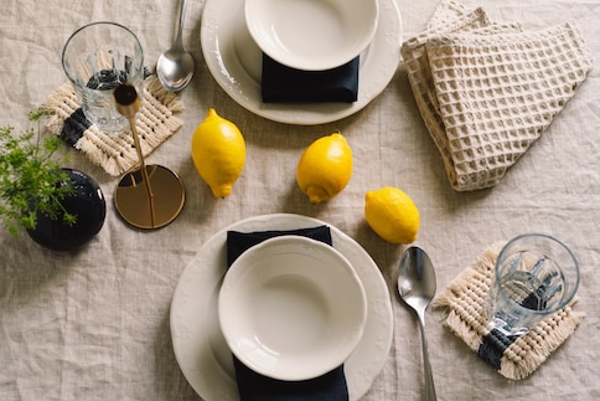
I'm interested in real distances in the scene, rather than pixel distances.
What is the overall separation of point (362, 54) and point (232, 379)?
1.78 ft

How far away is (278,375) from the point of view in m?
0.89

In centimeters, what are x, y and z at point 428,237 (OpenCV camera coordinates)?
(19, 6, 106)

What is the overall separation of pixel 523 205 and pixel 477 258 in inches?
4.7

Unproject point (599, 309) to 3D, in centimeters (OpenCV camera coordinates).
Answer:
(45, 16, 104)

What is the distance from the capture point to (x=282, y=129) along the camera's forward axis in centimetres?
110

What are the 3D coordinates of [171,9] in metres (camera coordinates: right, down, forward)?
(-0.21, -0.32, 1.17)

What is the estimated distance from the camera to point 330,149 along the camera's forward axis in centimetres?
101

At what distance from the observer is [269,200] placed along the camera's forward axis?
1063mm

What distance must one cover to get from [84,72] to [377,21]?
45 centimetres

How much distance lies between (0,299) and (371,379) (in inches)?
20.9

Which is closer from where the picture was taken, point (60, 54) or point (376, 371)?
point (376, 371)

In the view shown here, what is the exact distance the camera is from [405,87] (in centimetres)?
114

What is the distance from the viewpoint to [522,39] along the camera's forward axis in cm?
115

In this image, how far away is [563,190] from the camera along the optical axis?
1097 millimetres

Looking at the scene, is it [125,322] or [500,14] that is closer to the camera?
[125,322]

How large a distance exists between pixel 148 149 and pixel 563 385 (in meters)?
0.70

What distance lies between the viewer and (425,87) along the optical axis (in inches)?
43.9

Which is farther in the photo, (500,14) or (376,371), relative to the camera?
(500,14)

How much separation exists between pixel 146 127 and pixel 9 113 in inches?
8.5

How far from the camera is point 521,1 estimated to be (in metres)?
1.22
